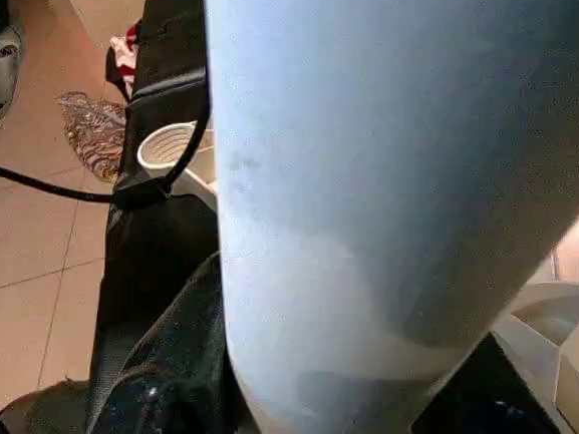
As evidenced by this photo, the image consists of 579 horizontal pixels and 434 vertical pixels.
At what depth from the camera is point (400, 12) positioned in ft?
0.10

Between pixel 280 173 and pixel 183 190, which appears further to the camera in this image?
pixel 183 190

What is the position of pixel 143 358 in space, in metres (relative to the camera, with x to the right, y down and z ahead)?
(-0.025, 0.024, 0.066)

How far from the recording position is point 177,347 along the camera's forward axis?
0.07 metres

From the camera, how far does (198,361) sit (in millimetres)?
65

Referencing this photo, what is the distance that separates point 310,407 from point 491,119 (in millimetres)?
52

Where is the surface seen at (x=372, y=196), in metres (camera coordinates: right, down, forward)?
(0.008, -0.002, 0.040)

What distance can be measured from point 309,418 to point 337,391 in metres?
0.01

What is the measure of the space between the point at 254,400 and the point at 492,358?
0.142ft

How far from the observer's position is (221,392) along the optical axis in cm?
6.8

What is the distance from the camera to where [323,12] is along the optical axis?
0.110 ft

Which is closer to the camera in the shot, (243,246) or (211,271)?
(243,246)

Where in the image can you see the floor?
(21,231)

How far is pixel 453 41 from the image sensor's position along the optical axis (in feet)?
0.11

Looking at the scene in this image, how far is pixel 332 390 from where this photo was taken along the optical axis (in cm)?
6.0

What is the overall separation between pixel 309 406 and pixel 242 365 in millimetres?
13

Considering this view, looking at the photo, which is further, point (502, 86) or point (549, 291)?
point (549, 291)

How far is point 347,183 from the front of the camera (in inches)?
1.58
